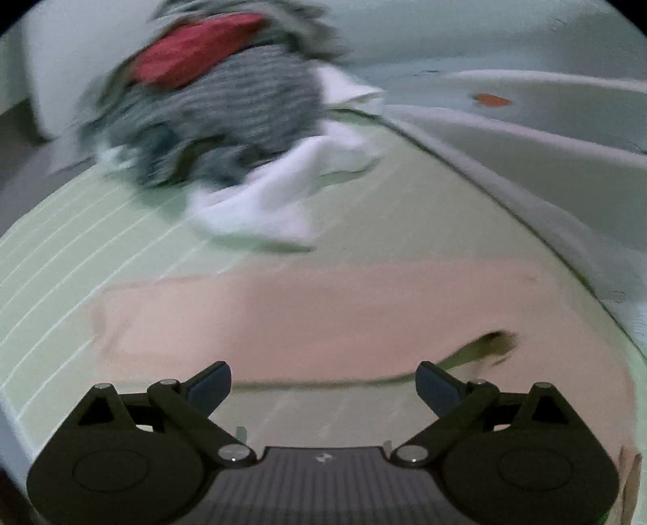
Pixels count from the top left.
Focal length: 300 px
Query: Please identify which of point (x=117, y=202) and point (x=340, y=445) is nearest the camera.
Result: Point (x=340, y=445).
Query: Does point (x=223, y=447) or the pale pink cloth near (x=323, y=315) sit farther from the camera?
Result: The pale pink cloth near (x=323, y=315).
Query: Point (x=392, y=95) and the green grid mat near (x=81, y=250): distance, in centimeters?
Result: 54.7 cm.
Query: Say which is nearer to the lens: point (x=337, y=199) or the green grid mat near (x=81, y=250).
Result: The green grid mat near (x=81, y=250).
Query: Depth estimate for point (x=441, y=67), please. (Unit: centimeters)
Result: 37.9 cm.
